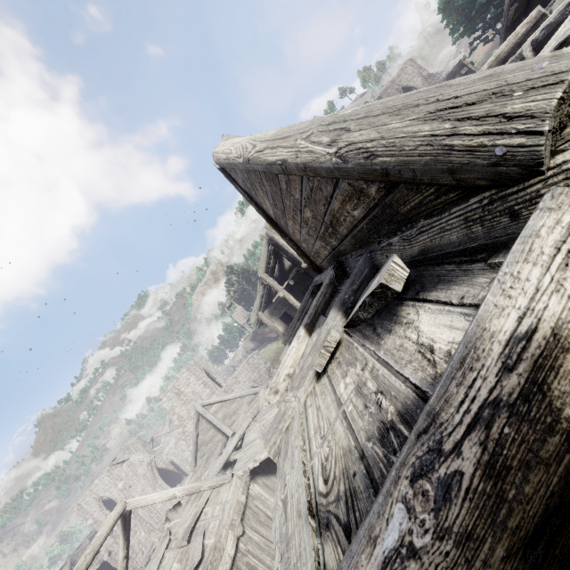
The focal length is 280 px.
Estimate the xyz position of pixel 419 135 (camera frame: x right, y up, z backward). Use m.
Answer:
(0.59, 0.66, -1.25)

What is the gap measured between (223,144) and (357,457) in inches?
184

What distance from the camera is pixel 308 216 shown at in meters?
3.95

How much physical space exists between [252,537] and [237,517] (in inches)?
34.8

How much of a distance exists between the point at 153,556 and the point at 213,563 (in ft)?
8.39

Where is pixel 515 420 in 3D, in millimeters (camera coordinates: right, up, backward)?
(577, -340, -714)

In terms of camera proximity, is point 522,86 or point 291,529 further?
point 291,529

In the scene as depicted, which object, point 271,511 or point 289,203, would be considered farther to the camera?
point 271,511

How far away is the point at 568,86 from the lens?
82cm

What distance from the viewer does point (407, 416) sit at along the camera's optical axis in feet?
4.01

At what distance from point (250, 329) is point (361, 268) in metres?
69.3

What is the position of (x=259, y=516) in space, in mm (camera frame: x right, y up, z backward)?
(-1056, -9611, -11852)

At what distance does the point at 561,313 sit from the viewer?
73 cm

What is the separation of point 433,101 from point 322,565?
204cm

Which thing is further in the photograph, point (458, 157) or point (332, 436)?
point (332, 436)

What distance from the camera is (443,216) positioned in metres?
1.55

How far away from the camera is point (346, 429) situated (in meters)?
1.70

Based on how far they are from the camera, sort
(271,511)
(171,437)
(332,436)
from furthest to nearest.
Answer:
(171,437), (271,511), (332,436)

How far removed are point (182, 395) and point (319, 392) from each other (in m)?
31.5

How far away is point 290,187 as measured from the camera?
330 cm

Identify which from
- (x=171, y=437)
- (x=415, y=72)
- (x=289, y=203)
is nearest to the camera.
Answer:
(x=289, y=203)

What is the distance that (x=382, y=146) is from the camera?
1469 mm

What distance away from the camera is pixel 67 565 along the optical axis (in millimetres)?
31844
